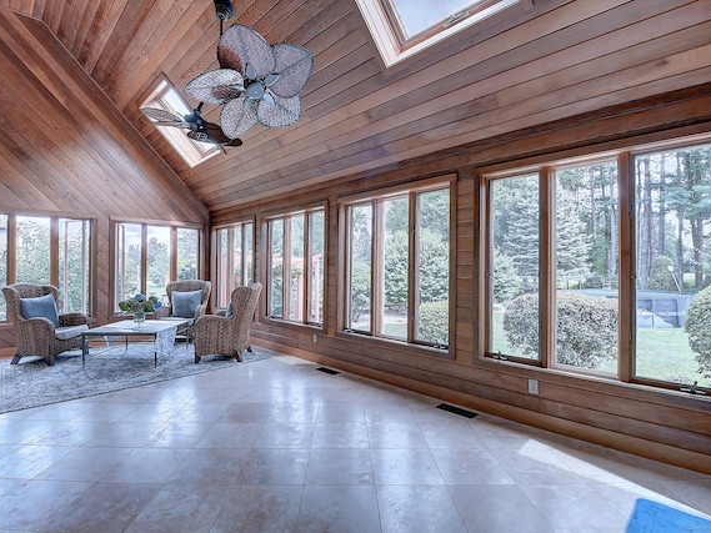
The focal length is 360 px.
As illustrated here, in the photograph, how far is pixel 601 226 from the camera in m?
2.96

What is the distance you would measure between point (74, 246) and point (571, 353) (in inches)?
290

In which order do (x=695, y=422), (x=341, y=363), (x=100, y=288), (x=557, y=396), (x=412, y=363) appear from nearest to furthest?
(x=695, y=422)
(x=557, y=396)
(x=412, y=363)
(x=341, y=363)
(x=100, y=288)

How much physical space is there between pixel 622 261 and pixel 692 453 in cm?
135

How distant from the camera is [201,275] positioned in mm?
7525

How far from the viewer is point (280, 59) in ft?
7.60

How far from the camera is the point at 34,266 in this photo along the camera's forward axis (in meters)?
5.73

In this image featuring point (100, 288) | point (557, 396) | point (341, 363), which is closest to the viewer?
point (557, 396)

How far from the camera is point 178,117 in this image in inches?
136

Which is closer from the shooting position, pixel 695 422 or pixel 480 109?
pixel 695 422

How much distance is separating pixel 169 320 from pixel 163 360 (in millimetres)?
865

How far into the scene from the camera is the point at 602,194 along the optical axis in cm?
296

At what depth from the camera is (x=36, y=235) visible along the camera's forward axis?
5764 mm

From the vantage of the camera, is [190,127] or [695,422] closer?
[695,422]

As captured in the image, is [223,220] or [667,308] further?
[223,220]

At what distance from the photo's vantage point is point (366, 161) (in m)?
4.38

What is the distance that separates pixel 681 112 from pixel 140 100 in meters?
6.28

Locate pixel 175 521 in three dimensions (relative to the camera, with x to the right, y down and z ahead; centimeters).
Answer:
(-94, 134, 189)

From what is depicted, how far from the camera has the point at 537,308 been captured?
328 centimetres

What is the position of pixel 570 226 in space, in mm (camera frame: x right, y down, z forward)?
(1835, -341, 3148)

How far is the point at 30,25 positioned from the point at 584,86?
6618mm

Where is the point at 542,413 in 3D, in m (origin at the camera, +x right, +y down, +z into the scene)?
(1.59, 1.25, 3.12)

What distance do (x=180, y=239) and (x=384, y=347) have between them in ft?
16.6
